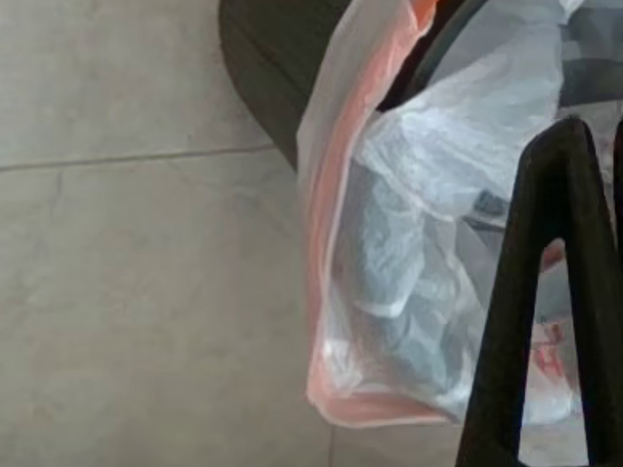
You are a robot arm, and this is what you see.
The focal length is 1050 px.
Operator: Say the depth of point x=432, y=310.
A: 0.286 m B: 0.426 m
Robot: B
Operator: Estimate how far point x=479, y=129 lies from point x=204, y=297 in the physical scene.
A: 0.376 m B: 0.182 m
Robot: A
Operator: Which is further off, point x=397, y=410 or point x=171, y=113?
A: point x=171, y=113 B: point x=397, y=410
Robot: A
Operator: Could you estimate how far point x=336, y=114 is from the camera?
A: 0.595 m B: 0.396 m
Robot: B
